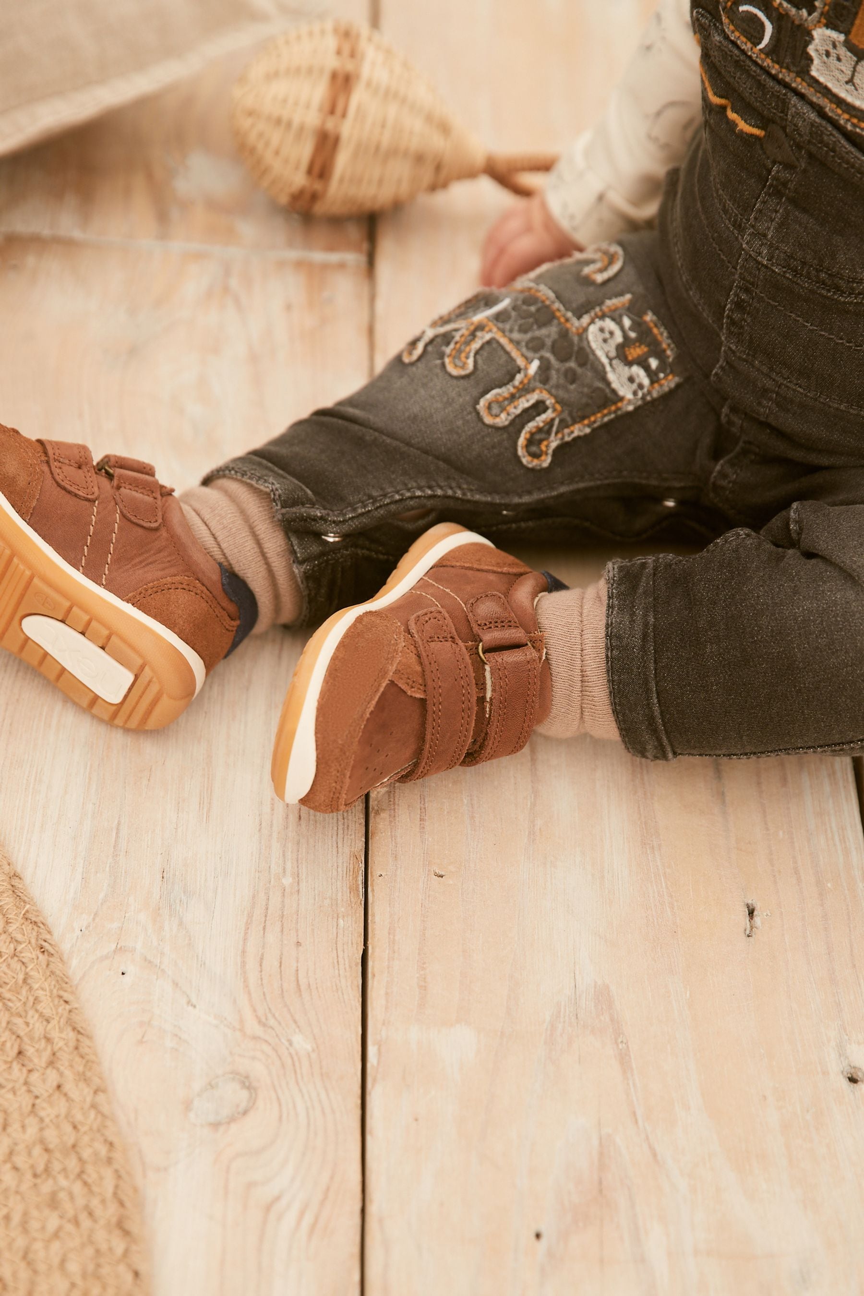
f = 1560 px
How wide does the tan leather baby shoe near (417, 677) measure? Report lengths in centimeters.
6.8 centimeters
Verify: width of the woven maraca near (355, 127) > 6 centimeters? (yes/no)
yes
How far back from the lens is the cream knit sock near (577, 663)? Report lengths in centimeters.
54.2 centimeters
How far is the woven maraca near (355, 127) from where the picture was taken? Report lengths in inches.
26.2 inches
